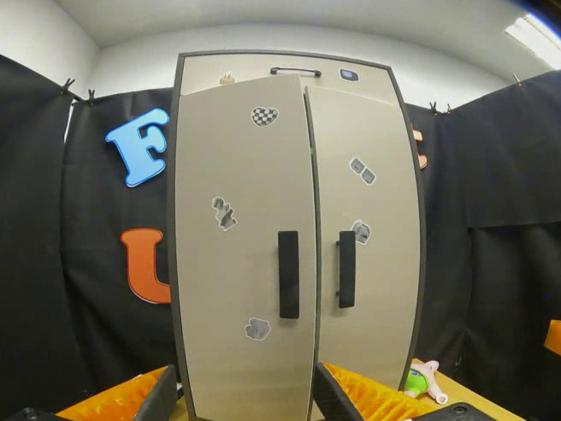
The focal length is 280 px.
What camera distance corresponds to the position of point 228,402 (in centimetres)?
36.9

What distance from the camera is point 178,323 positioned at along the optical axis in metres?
0.409

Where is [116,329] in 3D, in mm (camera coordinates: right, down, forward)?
(-592, 474, 770)

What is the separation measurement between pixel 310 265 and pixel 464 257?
1030 mm

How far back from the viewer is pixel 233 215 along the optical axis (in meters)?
0.412

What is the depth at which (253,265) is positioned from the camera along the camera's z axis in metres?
0.396

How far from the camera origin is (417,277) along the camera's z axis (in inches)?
19.23

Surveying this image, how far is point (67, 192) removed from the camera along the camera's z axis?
2.561 ft

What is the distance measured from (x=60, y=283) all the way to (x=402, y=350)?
40.94 inches

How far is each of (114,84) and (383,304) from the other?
1.359 metres

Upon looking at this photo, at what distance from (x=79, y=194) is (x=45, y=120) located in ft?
1.203

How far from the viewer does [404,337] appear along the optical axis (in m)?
0.459

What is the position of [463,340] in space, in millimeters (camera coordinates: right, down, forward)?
(933, 657, 976)

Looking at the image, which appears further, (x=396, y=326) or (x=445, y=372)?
(x=445, y=372)

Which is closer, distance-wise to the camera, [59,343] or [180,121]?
[180,121]

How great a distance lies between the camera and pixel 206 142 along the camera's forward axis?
17.30 inches

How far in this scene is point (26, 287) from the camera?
524 millimetres

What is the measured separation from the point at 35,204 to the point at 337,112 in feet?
2.984

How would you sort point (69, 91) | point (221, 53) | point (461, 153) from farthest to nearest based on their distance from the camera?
point (461, 153)
point (69, 91)
point (221, 53)

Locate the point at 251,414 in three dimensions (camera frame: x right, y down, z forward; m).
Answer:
(-0.041, 0.410, 0.358)

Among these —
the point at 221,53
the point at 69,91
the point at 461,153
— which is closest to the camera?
the point at 221,53

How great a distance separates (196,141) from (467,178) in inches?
46.37

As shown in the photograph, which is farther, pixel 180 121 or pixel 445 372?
pixel 445 372
